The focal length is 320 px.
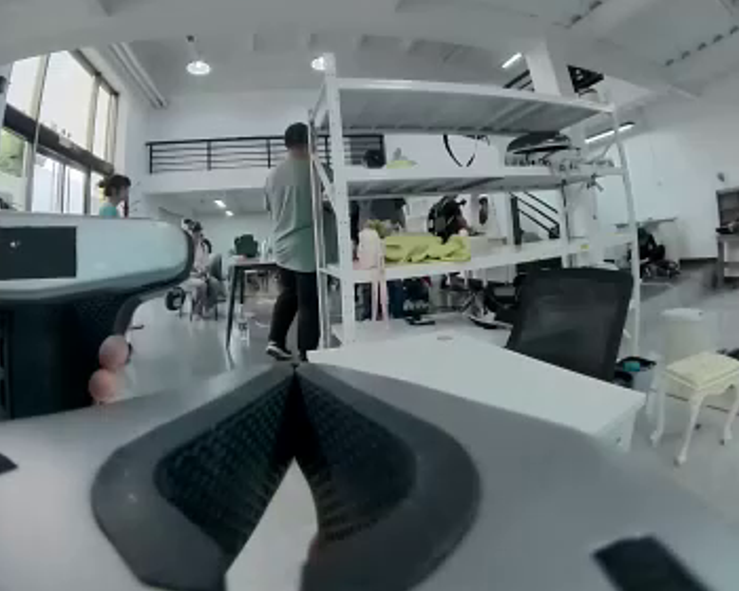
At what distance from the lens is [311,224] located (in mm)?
1962

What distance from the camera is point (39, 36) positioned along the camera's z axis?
3.014 ft

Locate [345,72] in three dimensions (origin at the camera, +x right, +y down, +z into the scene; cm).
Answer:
(-29.4, -414.4, 504.0)

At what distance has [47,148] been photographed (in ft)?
9.23

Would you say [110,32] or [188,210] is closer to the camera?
[110,32]

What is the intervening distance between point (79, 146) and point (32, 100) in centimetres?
133.6

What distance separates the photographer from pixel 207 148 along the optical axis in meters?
5.82

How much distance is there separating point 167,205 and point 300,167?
5.99 metres

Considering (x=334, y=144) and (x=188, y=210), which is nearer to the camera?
(x=334, y=144)

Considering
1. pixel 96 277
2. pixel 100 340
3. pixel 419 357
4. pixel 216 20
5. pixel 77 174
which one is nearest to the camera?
pixel 96 277

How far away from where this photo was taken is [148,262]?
0.10 meters

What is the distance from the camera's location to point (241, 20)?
1.42 metres

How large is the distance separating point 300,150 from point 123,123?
587.5cm

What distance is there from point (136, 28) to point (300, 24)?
3.754ft

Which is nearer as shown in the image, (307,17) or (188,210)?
(307,17)

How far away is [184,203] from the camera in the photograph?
20.324 feet

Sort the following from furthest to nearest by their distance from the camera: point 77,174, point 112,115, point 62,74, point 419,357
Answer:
point 112,115 → point 77,174 → point 62,74 → point 419,357

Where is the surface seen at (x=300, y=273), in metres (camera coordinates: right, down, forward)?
(-0.438, -0.135, 2.036)

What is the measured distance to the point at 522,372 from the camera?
0.91m

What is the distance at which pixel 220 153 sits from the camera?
19.338ft

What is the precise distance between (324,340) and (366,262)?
2.406 feet

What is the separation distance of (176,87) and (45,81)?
3269 mm

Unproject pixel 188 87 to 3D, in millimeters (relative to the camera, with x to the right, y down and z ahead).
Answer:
(-3925, -4534, 5256)
